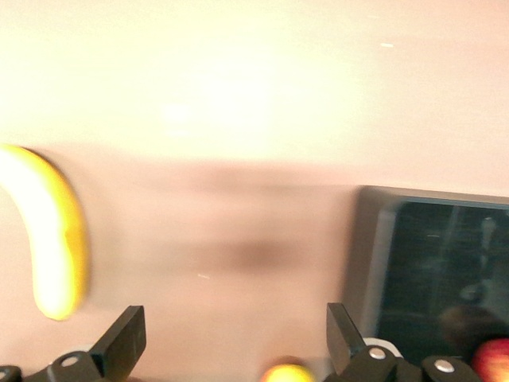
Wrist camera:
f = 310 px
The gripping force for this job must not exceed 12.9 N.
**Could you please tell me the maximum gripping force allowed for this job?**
The maximum gripping force allowed is 12.9 N.

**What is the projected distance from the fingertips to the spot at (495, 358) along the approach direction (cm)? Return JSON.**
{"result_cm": 15.6}

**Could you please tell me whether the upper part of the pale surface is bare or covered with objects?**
The upper part of the pale surface is bare.

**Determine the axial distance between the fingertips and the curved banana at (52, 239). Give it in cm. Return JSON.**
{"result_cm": 12.5}

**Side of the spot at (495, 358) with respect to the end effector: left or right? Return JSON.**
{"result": "right"}

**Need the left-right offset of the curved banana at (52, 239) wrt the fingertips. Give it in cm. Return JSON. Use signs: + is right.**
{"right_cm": -18.3}

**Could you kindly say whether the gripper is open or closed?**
It is open.

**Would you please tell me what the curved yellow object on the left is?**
It is a banana.

